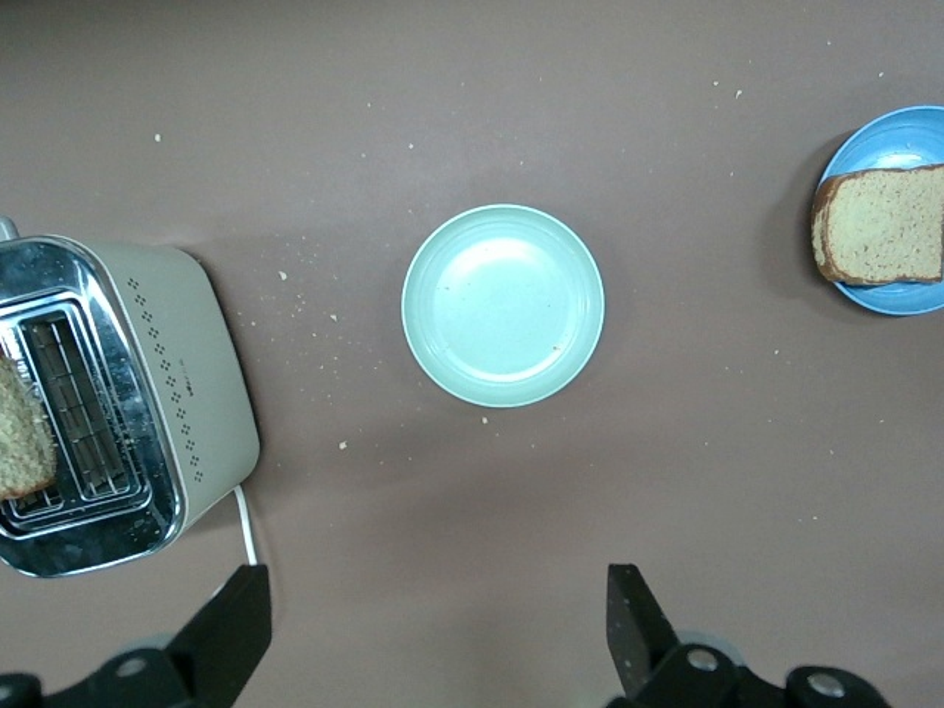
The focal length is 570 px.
Is the width of the blue plate @ <503, 288> above 40 cm?
Answer: no
Could you estimate how far the slice @ <876, 217> is from the camera?
Answer: 54 cm
Work out whether the toaster or the blue plate @ <503, 288> is the more distant one.
Answer: the blue plate
I'm wondering how far the slice @ <876, 217> is from the blue plate @ <503, 288>.
Answer: 36 cm
